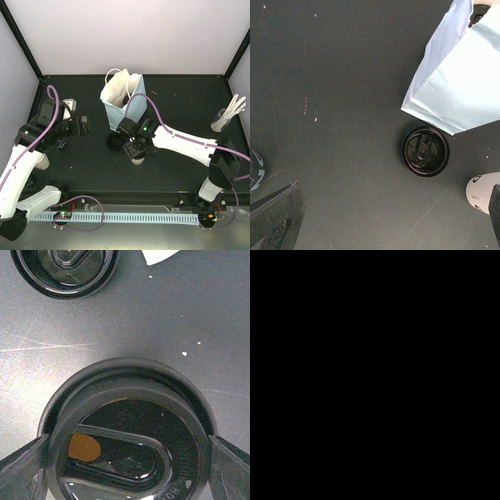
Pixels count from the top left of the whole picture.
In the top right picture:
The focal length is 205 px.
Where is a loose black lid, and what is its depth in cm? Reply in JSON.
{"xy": [425, 151], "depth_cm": 37.4}
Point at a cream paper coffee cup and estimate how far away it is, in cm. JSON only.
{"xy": [483, 190], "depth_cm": 32.2}
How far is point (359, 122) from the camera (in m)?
0.360
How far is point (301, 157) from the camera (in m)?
0.323
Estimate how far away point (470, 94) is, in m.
0.247
